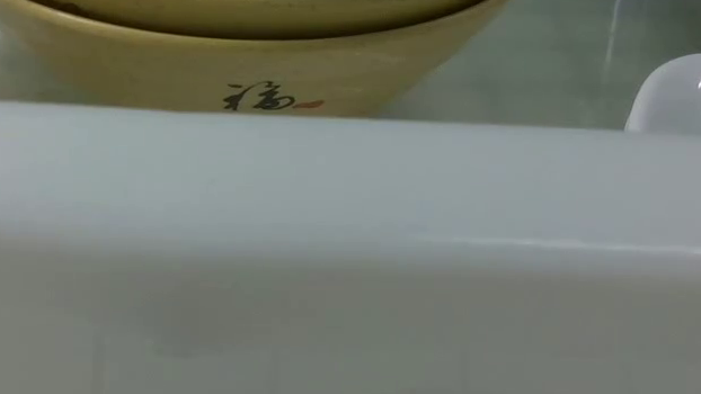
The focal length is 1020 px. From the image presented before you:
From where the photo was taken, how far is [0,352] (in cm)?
15.4

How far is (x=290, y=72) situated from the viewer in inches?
11.86

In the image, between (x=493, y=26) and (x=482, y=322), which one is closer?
(x=482, y=322)

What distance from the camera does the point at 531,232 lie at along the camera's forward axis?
12.5 centimetres

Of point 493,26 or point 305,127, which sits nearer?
point 305,127

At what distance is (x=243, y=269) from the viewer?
0.120 m

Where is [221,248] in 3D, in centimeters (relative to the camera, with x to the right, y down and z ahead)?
(-1.5, 0.6, 12.0)

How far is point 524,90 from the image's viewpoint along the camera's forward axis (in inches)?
17.93

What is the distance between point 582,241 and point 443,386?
0.043 meters

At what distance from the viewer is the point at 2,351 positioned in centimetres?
15.4

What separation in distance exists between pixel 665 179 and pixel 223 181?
57 millimetres

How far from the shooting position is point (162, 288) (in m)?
0.121

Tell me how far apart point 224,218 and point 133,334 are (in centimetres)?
2.0

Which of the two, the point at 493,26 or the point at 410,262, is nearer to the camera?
the point at 410,262

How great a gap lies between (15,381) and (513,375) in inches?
3.10

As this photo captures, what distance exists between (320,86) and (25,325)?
17.6cm

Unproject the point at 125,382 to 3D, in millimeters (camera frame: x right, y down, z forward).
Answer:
(-36, 30, 159)

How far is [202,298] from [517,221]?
4.0 centimetres

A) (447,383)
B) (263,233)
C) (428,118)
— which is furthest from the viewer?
(428,118)

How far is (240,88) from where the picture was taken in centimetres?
30.6

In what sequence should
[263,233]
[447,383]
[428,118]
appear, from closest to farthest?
[263,233]
[447,383]
[428,118]

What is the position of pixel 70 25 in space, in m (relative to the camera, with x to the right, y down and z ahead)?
(-0.080, -0.049, 0.290)

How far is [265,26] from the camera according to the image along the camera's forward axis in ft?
0.946
